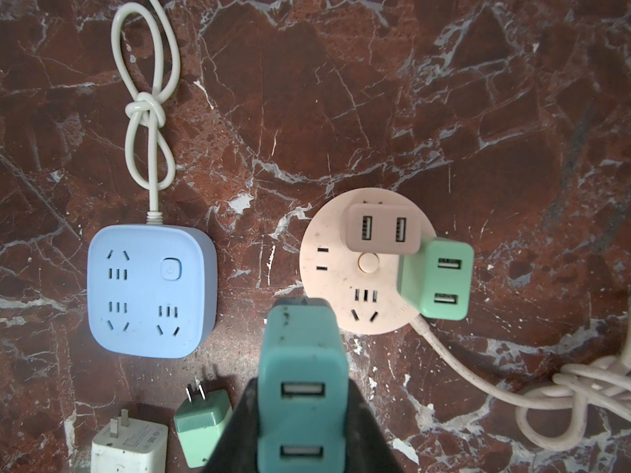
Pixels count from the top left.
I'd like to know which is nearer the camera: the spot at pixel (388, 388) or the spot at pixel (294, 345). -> The spot at pixel (294, 345)
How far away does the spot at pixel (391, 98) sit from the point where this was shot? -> Approx. 21.8 centimetres
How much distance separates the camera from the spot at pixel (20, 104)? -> Approx. 22.5 centimetres
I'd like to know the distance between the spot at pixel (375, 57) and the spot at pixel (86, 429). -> Approx. 40.8 centimetres
